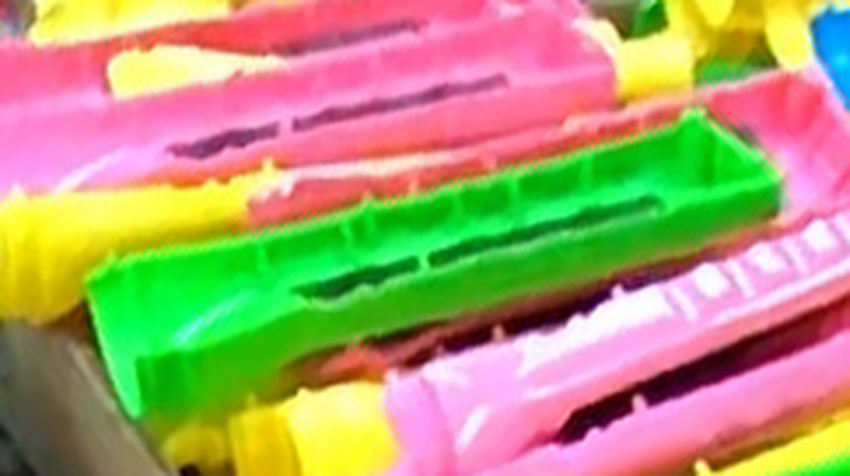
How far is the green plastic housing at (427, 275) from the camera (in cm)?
53.1
